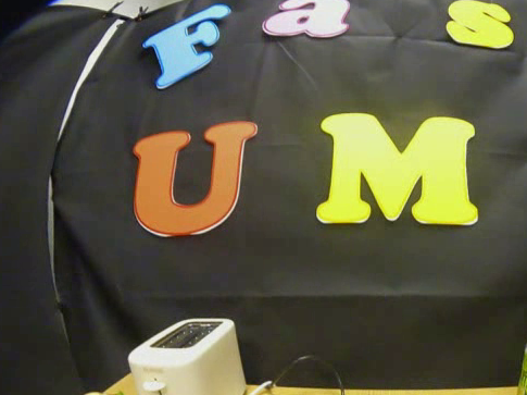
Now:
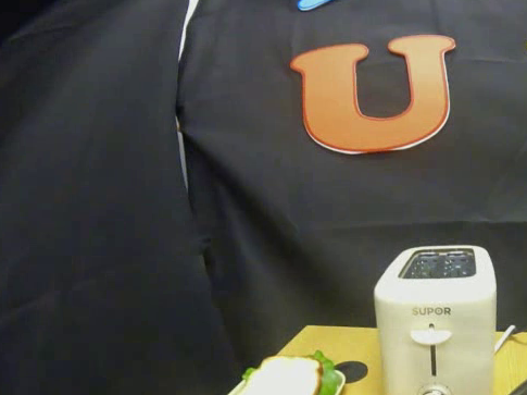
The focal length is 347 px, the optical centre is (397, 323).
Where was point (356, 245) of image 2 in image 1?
[165, 311]
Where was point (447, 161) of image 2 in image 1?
[230, 243]
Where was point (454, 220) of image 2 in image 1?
[235, 294]
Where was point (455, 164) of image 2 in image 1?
[236, 246]
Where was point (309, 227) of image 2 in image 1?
[133, 294]
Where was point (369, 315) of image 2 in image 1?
hidden
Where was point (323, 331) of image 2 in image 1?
hidden
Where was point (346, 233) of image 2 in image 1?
[157, 301]
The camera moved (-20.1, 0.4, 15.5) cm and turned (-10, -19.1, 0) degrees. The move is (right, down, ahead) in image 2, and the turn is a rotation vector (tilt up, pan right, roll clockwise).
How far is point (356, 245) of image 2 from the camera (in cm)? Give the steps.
In image 1: (165, 311)
Lens distortion: too large to triangulate
Depth by eye ≈ 59.5 cm
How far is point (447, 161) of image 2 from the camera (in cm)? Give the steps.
In image 1: (230, 243)
Lens distortion: too large to triangulate
Depth by eye ≈ 51.1 cm
